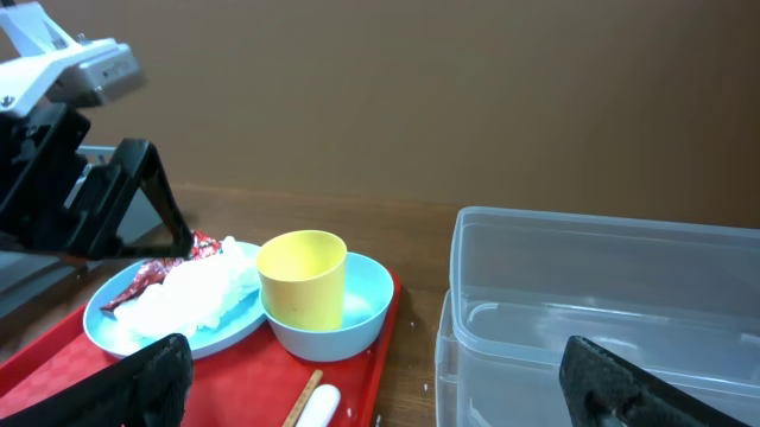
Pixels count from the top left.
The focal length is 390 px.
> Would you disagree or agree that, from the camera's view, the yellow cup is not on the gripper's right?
agree
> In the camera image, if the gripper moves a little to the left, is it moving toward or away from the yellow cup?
toward
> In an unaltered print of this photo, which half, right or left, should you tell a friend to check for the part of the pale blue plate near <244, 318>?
left
